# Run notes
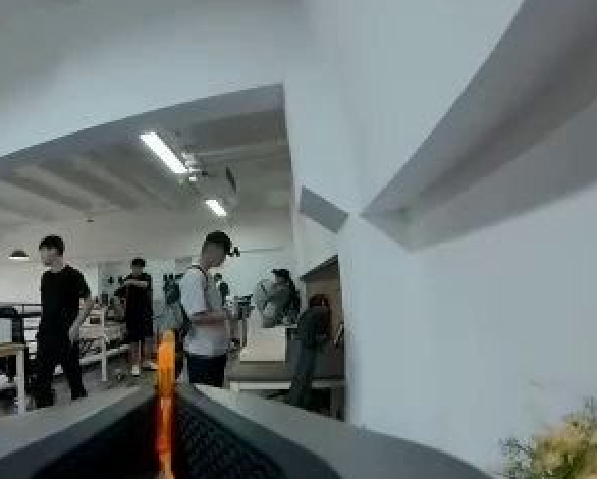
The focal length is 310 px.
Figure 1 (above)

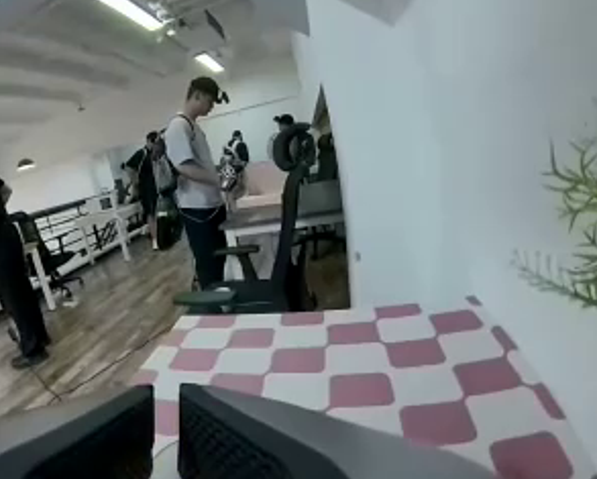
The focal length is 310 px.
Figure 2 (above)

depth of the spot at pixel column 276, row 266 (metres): 1.11
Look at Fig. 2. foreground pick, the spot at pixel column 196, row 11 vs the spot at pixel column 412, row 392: spot at pixel column 412, row 392
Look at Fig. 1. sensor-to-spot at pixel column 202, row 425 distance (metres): 0.08
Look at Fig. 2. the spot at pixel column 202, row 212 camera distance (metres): 1.91
